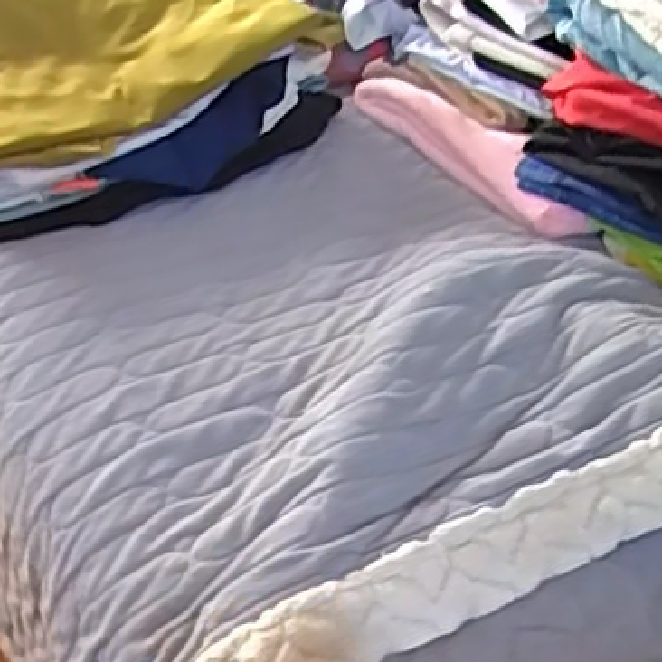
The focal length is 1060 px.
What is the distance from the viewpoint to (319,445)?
0.558 metres

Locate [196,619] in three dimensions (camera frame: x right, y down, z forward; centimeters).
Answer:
(-6.5, 14.0, 50.8)

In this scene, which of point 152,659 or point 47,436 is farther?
point 47,436

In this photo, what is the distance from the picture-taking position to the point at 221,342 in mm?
654

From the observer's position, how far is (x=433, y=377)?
1.947ft

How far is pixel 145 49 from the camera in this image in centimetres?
80.9

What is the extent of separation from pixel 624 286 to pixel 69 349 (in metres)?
0.348

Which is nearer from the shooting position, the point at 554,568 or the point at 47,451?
the point at 554,568

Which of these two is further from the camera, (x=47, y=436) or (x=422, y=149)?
(x=422, y=149)

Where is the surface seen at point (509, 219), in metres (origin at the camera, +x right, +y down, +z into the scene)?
(0.123, -0.077, 0.738)

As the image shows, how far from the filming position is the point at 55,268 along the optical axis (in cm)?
72.4

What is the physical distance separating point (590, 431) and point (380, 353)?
0.400 ft

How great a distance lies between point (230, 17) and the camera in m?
0.799

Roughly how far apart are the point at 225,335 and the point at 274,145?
212mm

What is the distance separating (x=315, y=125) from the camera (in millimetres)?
843

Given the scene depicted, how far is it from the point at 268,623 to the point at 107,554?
0.117 metres

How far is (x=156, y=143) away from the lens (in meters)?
0.764

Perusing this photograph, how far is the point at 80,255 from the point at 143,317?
93mm

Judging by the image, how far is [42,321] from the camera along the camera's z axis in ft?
2.225

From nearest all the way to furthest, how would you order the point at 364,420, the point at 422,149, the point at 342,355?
the point at 364,420 < the point at 342,355 < the point at 422,149

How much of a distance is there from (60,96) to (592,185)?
1.265 ft

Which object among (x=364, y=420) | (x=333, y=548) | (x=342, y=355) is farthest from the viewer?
(x=342, y=355)

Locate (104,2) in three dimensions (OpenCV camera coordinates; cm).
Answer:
(-18.3, -26.5, 84.5)
